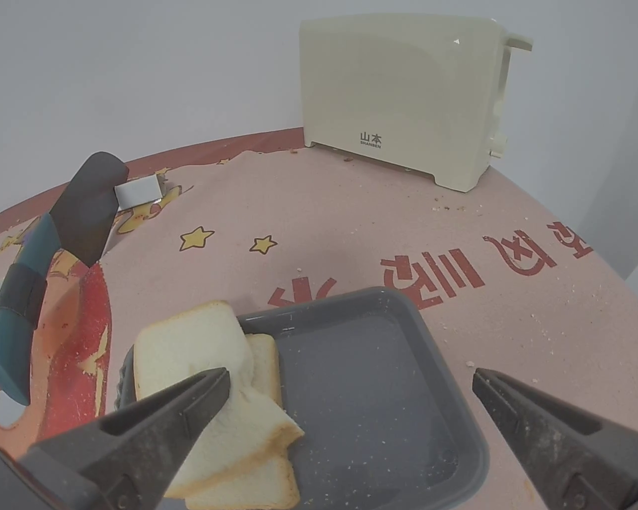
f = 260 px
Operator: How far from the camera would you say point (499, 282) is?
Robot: 14.9 cm
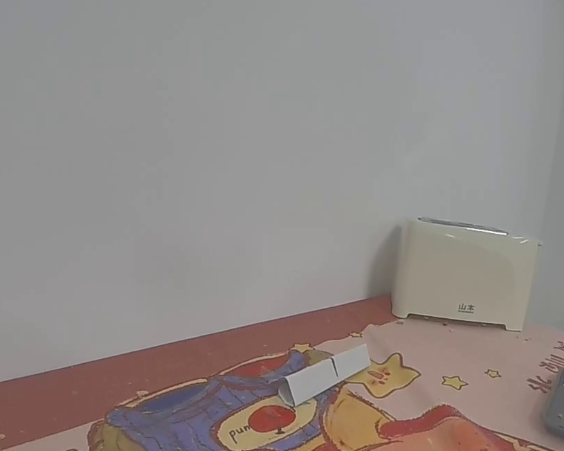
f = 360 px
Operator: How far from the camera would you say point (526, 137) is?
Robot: 94.0 cm
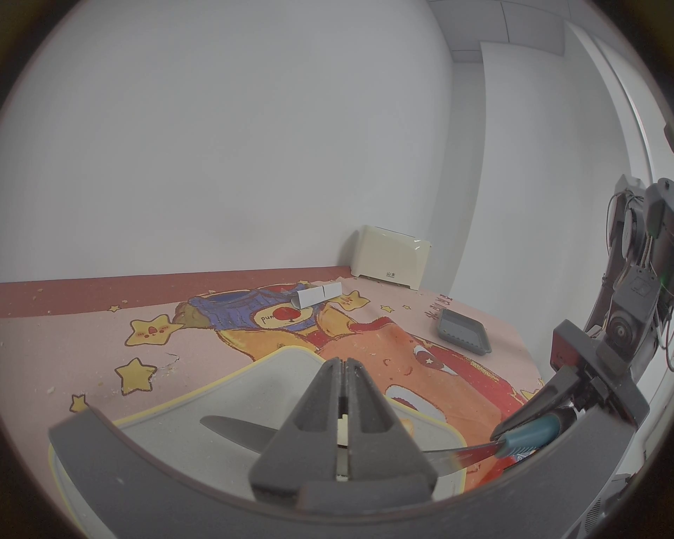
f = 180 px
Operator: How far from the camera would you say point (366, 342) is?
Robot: 23.5 cm
